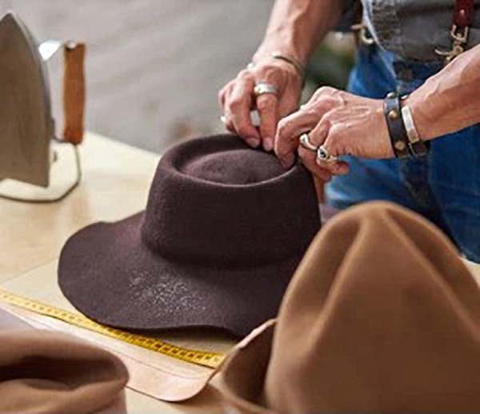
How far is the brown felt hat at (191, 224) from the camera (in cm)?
160.4
